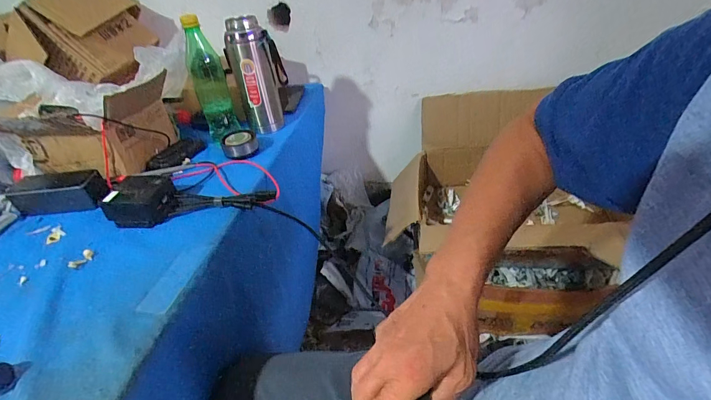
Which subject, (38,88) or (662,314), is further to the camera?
(38,88)

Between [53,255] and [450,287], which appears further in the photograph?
[53,255]

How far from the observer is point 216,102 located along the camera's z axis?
0.704 metres

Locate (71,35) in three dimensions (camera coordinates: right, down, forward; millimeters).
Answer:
(-594, -343, 749)

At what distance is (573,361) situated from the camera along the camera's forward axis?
0.826 ft

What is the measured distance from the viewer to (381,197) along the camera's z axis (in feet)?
3.860

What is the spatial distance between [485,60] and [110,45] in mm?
881

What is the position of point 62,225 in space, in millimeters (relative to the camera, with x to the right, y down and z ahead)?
(-460, 40, 562)

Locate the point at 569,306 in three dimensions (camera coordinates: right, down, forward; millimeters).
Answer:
(494, 246, 824)

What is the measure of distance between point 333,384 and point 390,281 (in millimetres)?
629

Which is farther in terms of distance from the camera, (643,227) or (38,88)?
(38,88)

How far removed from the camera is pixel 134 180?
55.7 centimetres

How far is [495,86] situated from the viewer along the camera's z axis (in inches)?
36.25

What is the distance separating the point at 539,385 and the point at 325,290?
2.772 ft

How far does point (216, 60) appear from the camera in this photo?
0.701 m

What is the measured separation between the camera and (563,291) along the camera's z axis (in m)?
0.818

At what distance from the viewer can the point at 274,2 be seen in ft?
2.935

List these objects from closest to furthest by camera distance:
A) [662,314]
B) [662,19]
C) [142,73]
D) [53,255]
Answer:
[662,314] < [53,255] < [142,73] < [662,19]

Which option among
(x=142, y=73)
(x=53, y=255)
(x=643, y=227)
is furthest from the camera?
(x=142, y=73)

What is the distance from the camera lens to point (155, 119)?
0.690 meters

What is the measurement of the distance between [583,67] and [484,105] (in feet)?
0.771

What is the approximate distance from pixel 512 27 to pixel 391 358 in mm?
850

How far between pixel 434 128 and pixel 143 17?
81.5 cm
